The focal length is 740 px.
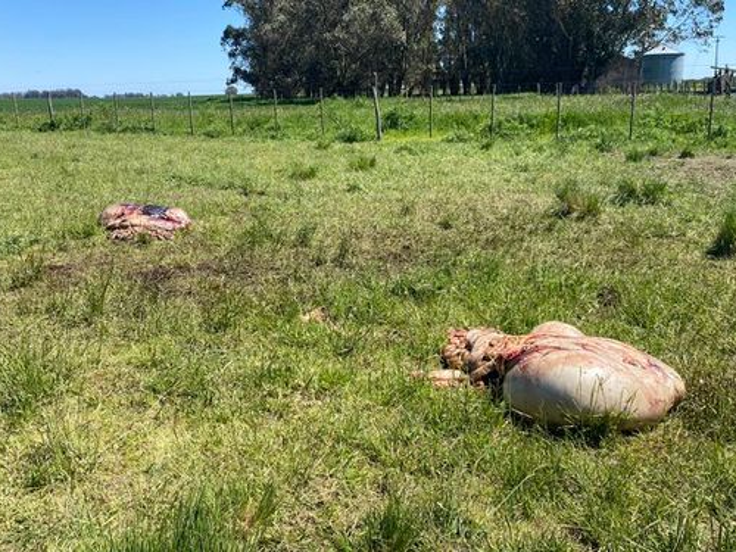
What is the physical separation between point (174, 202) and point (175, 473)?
284 inches

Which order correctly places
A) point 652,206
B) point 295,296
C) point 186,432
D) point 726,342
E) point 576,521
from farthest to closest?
point 652,206 > point 295,296 > point 726,342 > point 186,432 > point 576,521

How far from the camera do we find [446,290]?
5.52 meters

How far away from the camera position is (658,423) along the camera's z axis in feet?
11.2

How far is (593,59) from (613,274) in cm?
4978

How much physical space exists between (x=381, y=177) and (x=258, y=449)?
8.83m

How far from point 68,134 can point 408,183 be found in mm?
18200

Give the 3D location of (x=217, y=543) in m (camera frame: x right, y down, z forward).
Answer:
(-0.49, 0.87, 2.42)

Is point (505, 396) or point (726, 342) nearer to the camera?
point (505, 396)

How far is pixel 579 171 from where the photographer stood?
38.8 ft

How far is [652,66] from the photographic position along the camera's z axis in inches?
2741

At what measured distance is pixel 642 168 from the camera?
12.1 m

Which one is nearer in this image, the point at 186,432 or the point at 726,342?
the point at 186,432

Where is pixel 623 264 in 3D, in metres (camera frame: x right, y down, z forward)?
(2.15, -0.10, 6.14)

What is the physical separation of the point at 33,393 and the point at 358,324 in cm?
200

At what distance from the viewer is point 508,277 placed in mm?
5722

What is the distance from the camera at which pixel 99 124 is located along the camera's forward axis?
28.0m

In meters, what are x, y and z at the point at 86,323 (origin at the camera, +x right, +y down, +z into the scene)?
(-1.92, 0.32, 5.09)

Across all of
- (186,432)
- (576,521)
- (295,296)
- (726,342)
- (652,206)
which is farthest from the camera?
(652,206)

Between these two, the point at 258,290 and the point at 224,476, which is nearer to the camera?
the point at 224,476

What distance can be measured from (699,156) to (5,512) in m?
13.9

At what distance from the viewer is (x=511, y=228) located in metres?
7.63

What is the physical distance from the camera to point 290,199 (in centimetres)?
996
